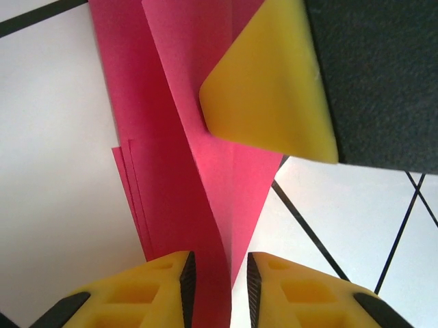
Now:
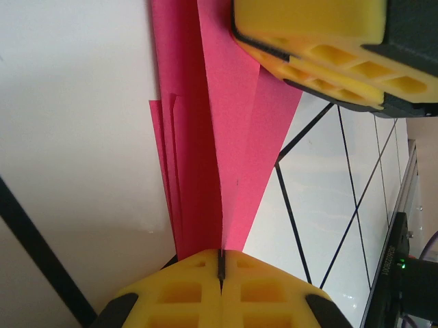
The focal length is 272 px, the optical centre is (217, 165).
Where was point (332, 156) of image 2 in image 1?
hidden
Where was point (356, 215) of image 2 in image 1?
[418, 197]
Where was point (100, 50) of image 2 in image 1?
[31, 149]
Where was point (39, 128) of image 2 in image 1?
out of view
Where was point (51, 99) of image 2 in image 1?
out of view
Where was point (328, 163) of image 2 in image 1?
hidden
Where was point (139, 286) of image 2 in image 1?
on the gripper
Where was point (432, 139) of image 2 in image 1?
out of view
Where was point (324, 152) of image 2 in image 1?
hidden
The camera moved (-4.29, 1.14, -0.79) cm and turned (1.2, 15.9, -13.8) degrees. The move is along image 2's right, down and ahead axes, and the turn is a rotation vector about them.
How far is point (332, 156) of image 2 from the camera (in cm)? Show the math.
Same point in image 1: hidden, so can't triangulate
Depth by eye ≈ 19.5 cm
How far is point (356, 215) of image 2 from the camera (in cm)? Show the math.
Same point in image 1: (418, 197)
Lens distortion: small
With the camera's turn undone = (418, 197) rotated by (-1.2, -15.9, 13.8) degrees = (309, 230)
Parallax in x = 309 - 356 = -47 px
Pixels from centre = 309 - 217 = 92 px
Depth = (focal length × move right - pixels from centre × move ahead) / parallax = (272 × (-4.29) - 92 × (-0.79)) / (-47) = (-1166.88 - (-72.68)) / (-47) = -1094.2 / (-47) = 23.3 cm
